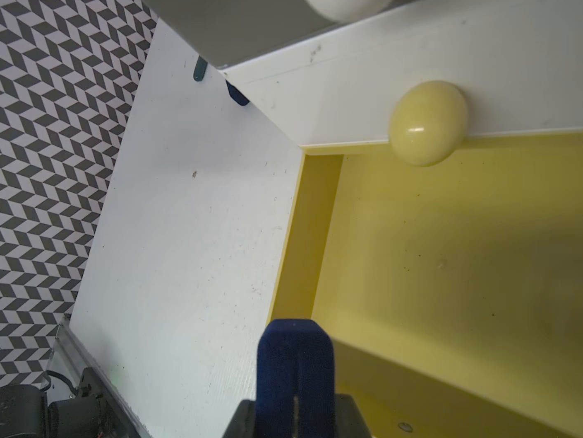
How far into the scene is the yellow drawer, counting from the camera?
(a) 178 millimeters
(b) 118 millimeters
a

Does the yellow knob stretch wider than 55 millimeters?
(a) Yes
(b) No
b

the depth at the yellow knob?
(a) 494 millimeters
(b) 225 millimeters
(c) 102 millimeters
c

